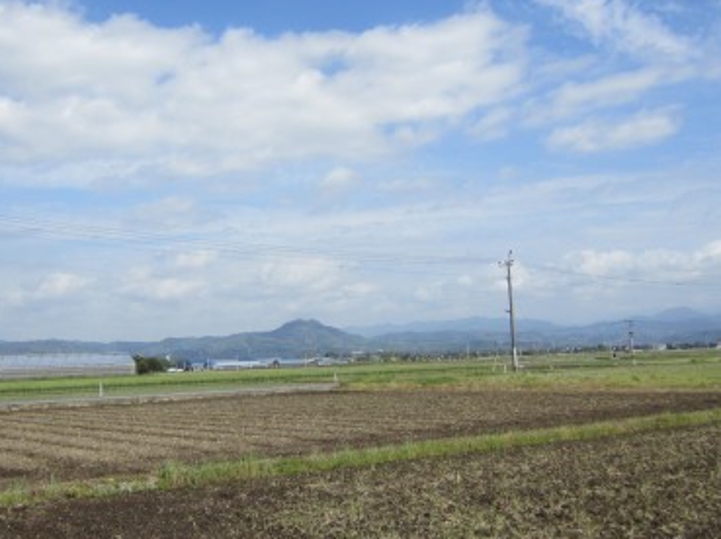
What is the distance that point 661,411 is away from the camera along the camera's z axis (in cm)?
2786

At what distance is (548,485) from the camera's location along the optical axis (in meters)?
13.1

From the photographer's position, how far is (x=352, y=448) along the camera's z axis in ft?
66.9

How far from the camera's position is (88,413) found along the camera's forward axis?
119 ft

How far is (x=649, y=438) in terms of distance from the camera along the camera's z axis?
19711mm

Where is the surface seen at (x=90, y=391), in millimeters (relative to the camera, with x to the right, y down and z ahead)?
(-17301, 7882, 54627)

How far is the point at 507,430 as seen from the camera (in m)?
23.5

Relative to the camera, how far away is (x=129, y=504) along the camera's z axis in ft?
42.0

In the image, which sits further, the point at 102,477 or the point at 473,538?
the point at 102,477

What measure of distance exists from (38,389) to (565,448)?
4721cm

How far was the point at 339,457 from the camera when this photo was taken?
57.4 ft

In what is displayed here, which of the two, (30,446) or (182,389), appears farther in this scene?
(182,389)

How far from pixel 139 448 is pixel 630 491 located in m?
13.5

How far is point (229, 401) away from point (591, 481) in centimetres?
3019

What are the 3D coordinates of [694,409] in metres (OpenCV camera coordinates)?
(10.39, 4.39, 27.91)

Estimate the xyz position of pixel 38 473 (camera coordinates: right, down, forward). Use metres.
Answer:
(-6.53, 4.15, 17.17)

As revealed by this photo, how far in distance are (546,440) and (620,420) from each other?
5.30m

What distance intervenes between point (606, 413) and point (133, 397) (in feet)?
87.2

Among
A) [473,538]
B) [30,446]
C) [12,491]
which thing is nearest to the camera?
[473,538]

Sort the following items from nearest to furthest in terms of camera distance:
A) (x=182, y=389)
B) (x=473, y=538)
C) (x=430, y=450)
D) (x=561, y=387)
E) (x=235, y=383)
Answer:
1. (x=473, y=538)
2. (x=430, y=450)
3. (x=561, y=387)
4. (x=182, y=389)
5. (x=235, y=383)

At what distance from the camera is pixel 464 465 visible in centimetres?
1606

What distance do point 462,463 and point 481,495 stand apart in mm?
4060

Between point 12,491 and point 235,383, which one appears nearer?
point 12,491
